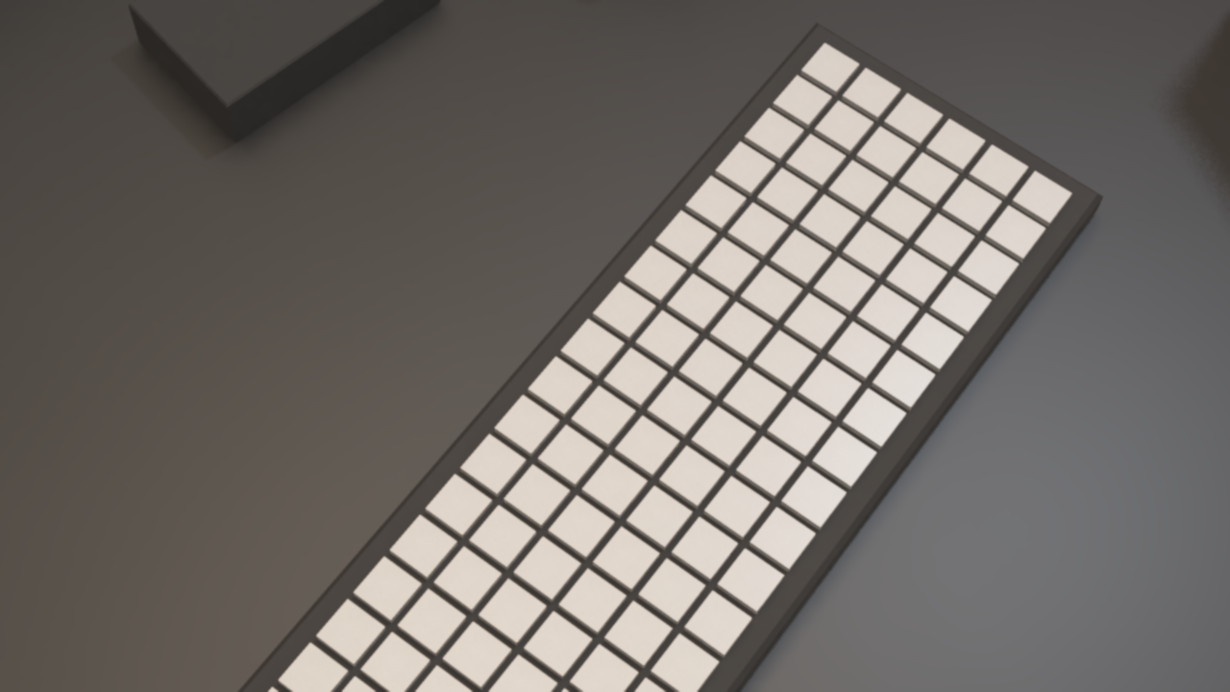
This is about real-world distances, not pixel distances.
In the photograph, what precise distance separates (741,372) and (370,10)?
202 mm

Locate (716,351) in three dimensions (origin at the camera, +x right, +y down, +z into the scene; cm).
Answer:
(3.6, 0.2, 72.9)

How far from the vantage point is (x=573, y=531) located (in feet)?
2.28

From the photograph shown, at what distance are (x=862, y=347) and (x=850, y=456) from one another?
0.04 meters

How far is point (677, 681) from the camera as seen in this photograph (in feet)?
2.21

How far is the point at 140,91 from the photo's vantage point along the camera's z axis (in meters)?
0.79

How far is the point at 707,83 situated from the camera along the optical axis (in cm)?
80.2

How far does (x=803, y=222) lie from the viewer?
755 mm

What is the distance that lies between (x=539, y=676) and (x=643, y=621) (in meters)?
0.04

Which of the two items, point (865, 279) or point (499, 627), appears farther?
point (865, 279)

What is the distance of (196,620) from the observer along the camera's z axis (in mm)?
695

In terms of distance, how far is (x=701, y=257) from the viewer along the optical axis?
75.0cm

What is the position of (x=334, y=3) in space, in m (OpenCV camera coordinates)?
(-0.107, -0.131, 0.783)

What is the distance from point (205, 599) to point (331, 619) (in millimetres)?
50

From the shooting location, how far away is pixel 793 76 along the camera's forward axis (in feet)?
2.59

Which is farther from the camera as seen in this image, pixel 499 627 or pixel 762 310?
pixel 762 310

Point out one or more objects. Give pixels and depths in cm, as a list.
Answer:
- keyboard (708,406): 72.1 cm

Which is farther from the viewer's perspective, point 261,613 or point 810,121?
point 810,121
